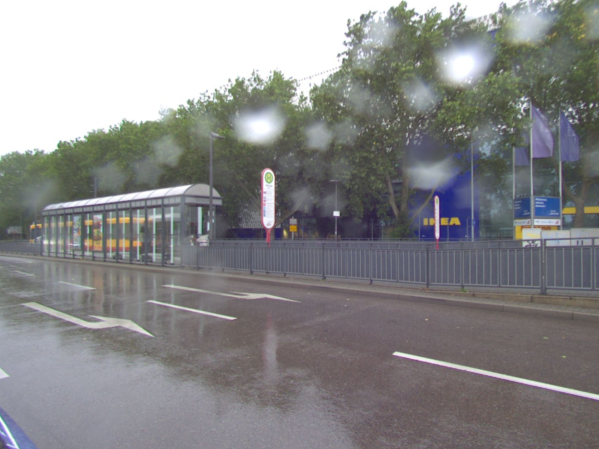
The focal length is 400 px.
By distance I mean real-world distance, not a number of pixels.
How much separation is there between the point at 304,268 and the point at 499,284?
4897mm

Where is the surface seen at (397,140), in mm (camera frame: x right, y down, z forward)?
(7353, -6098, 29416)

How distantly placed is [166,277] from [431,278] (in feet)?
30.7

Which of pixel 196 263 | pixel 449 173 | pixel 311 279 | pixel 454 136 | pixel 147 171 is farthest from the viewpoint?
pixel 147 171

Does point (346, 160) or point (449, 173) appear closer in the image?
point (346, 160)

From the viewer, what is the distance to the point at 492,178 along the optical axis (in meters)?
36.5

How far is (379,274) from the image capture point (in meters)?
9.00

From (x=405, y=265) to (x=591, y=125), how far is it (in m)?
29.0

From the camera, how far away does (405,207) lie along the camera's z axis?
35442 mm

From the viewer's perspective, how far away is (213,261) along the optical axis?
1336 centimetres

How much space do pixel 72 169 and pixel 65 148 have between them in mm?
6440

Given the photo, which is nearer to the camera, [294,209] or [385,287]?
[385,287]

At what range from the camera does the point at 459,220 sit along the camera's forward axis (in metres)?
56.7

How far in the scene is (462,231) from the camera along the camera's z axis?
56.5m

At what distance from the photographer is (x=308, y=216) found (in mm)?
76861

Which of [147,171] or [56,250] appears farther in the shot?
[147,171]

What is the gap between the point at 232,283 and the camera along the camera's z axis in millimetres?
11359

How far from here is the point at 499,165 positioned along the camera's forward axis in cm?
3631

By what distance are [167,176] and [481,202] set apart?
1724 inches

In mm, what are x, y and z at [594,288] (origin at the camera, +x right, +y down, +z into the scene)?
(4759, 1016, 6234)

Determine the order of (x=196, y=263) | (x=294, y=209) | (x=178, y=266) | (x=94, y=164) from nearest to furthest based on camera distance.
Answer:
(x=196, y=263)
(x=178, y=266)
(x=294, y=209)
(x=94, y=164)

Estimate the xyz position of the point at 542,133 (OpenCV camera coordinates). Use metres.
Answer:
(17.54, -6.38, 27.93)

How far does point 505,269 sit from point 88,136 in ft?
245
